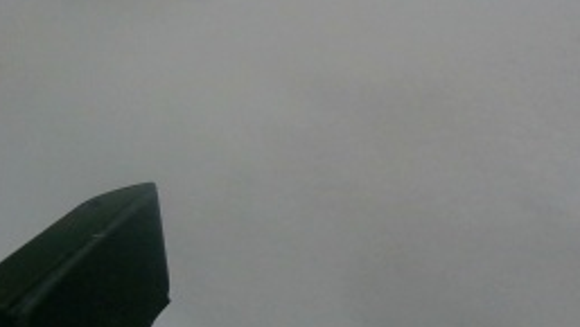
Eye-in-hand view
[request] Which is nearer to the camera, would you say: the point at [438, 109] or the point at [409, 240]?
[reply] point at [409, 240]
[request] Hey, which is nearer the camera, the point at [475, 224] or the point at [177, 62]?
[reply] point at [475, 224]
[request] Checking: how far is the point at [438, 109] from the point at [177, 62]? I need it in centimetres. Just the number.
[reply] 12
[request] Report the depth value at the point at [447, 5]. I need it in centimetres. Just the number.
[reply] 22
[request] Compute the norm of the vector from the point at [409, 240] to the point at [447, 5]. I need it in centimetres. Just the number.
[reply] 12
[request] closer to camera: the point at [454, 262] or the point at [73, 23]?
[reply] point at [454, 262]
